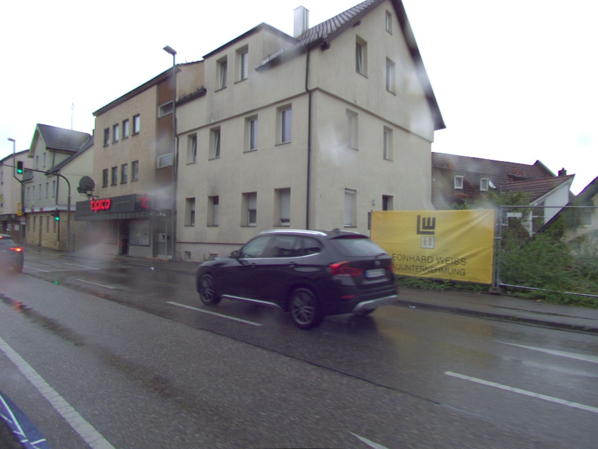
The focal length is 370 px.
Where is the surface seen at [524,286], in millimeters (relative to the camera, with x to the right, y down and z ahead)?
(5406, 1445, 8852)

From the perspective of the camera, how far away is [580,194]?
14957 millimetres

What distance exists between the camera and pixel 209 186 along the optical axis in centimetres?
1651

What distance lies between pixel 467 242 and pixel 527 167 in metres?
34.6

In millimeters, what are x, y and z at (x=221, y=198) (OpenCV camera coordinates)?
(-3265, -1073, 15873)

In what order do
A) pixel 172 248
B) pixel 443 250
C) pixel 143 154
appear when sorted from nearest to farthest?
pixel 443 250 → pixel 172 248 → pixel 143 154

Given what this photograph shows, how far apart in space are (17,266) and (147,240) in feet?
23.2

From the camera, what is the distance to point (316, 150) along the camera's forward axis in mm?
12352

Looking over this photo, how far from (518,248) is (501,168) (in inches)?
1189

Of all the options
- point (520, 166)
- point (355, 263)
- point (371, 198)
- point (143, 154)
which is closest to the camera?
point (355, 263)

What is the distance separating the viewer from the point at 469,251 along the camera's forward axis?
9146 millimetres

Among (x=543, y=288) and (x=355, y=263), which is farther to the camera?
(x=543, y=288)

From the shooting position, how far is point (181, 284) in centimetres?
1790

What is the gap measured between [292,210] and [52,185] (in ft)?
93.9

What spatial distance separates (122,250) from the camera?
23.5 m

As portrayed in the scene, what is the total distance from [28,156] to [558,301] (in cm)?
5224

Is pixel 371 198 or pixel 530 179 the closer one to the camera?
pixel 371 198

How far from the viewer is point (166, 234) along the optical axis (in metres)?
19.6

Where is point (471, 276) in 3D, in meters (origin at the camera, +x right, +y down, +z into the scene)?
(4.20, 1.23, 9.02)

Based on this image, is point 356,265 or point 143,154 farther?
point 143,154

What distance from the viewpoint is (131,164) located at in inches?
887

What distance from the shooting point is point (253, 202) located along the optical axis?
14957 millimetres

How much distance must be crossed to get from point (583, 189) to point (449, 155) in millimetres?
19546
